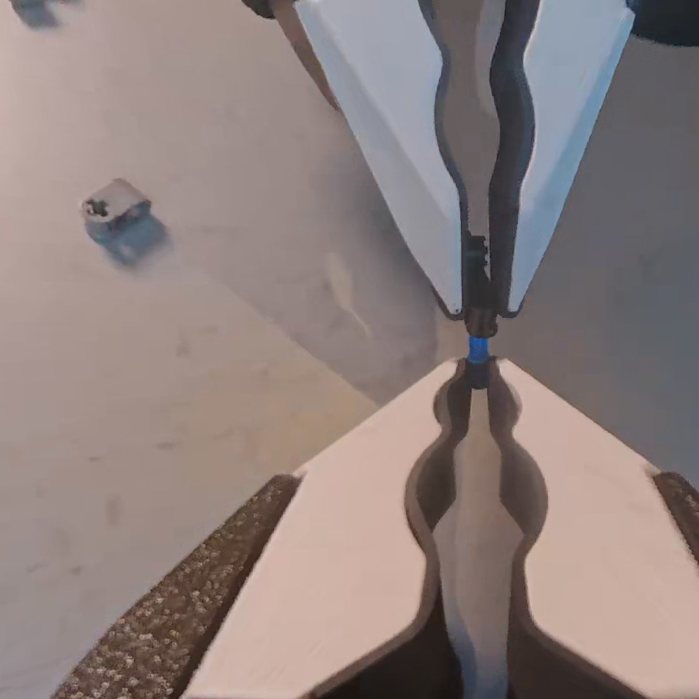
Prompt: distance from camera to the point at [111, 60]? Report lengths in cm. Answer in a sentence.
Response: In camera coordinates, the point at [111, 60] has a depth of 19.0 centimeters.

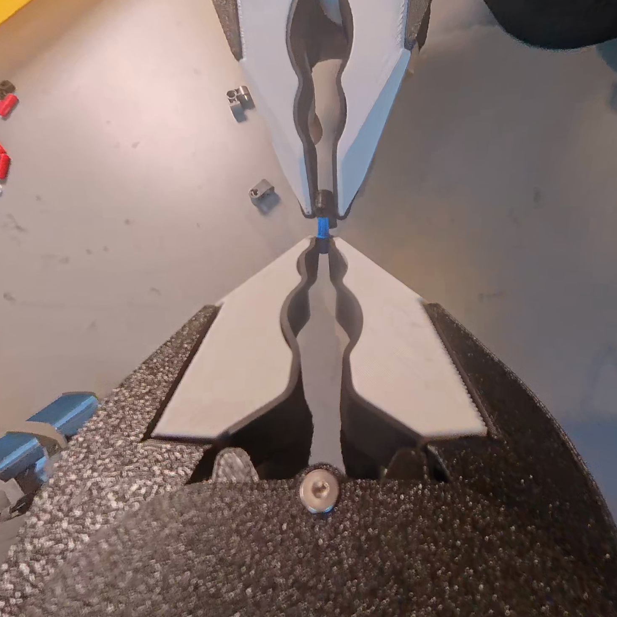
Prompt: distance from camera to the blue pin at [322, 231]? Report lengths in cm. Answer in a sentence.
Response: In camera coordinates, the blue pin at [322, 231] has a depth of 14.0 centimeters.

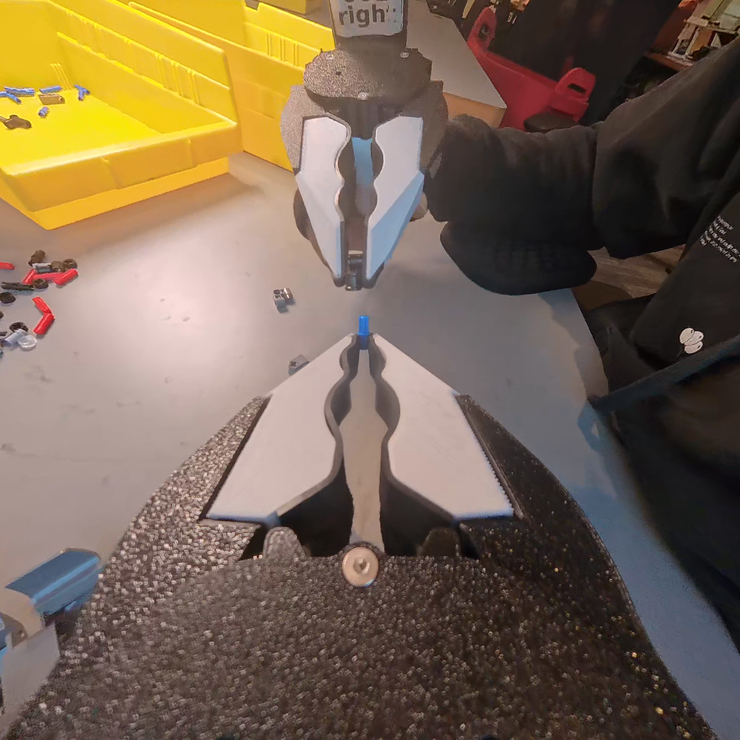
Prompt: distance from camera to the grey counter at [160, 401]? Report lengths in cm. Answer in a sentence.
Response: In camera coordinates, the grey counter at [160, 401] has a depth of 19.2 centimeters.

